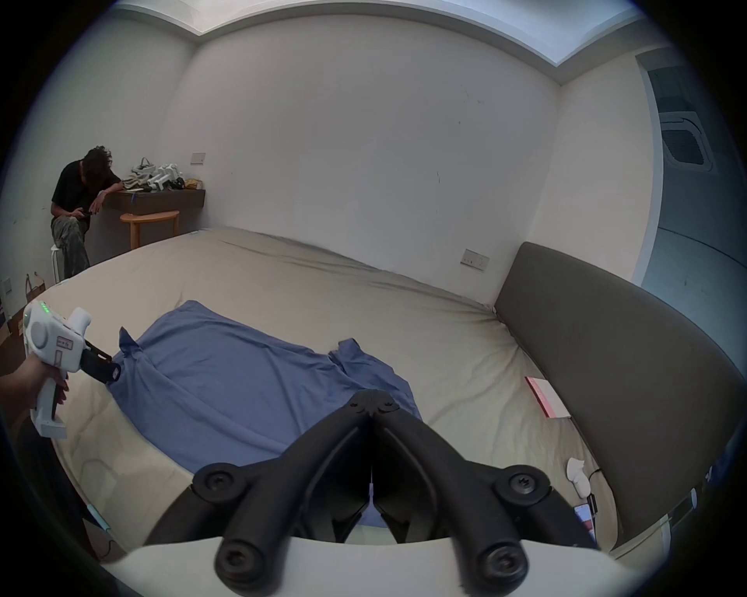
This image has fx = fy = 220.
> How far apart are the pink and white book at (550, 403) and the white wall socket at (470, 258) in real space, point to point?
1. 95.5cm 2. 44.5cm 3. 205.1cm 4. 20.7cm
1.
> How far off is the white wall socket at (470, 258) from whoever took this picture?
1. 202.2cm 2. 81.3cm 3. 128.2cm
3.
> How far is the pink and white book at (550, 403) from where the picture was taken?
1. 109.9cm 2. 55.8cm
2.
